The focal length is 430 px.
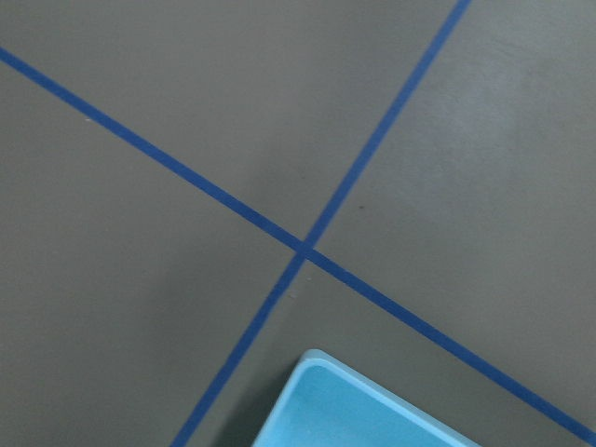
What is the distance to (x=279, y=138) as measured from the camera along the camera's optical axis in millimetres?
371

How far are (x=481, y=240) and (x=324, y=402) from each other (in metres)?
0.19

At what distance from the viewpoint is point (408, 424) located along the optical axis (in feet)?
1.12

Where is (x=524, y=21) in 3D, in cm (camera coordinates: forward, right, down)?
(38.1, 20.2, -17.8)

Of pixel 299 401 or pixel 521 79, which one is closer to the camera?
pixel 299 401

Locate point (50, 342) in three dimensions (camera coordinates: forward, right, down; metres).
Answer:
(0.354, -0.204, 0.099)

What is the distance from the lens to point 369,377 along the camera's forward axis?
34.9 centimetres

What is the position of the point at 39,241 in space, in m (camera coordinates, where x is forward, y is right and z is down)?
(0.363, -0.219, 0.017)

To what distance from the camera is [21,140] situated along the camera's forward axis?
0.37m

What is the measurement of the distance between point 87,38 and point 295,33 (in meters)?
0.19

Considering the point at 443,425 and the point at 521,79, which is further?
the point at 521,79

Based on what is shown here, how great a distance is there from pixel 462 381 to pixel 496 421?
0.135 ft

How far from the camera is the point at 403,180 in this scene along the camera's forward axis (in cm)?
36.7

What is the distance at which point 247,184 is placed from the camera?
366 millimetres

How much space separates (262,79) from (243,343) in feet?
0.74

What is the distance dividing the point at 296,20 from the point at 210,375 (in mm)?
314

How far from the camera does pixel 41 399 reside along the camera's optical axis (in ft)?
1.15

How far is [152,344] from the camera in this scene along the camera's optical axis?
35.3 cm

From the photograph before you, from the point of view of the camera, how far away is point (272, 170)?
368 mm

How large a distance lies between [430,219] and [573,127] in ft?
0.49
